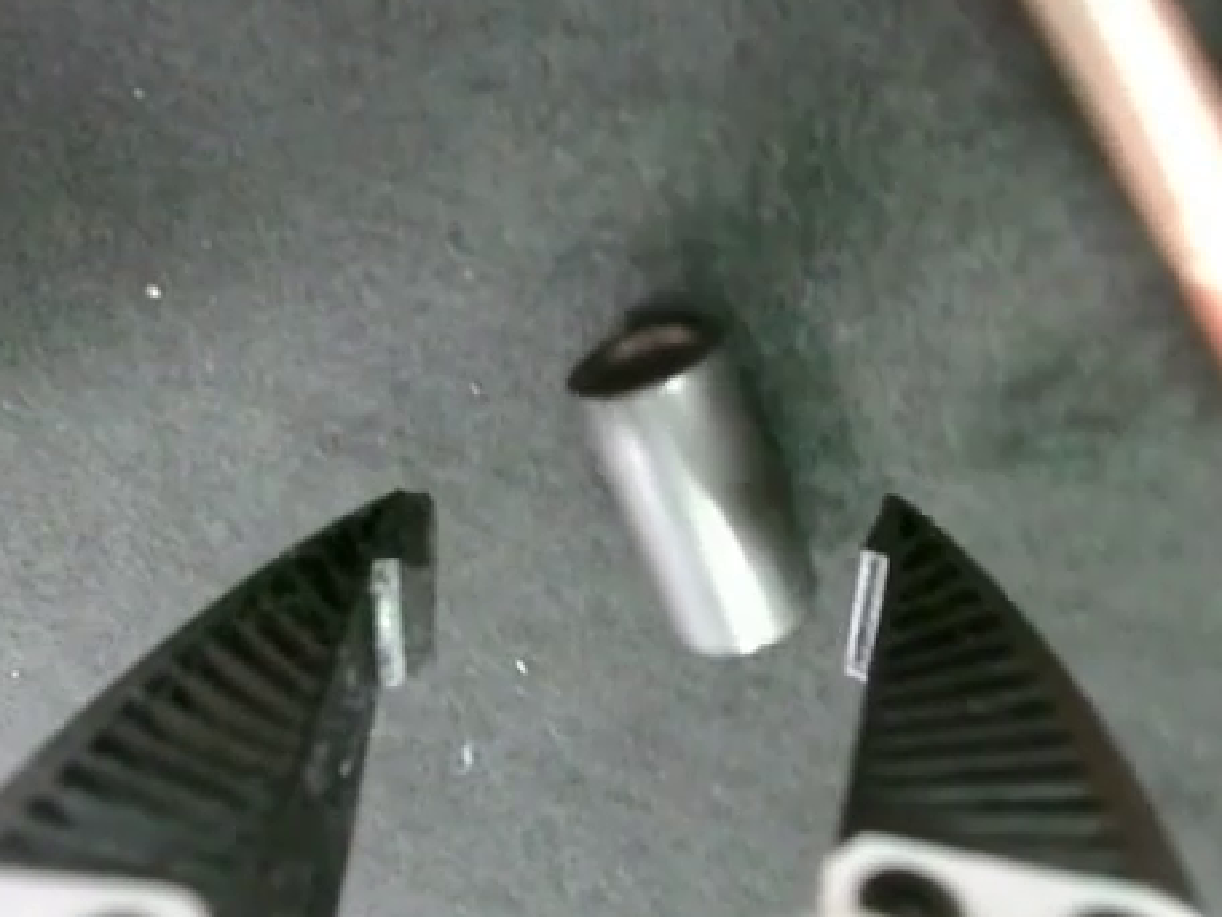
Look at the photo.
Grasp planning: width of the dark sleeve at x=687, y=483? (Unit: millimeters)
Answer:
Around 22 millimeters across.
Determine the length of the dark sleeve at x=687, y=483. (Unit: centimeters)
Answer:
That's around 5 centimeters.
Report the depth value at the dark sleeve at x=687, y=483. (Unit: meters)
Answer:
Maybe 0.15 meters.
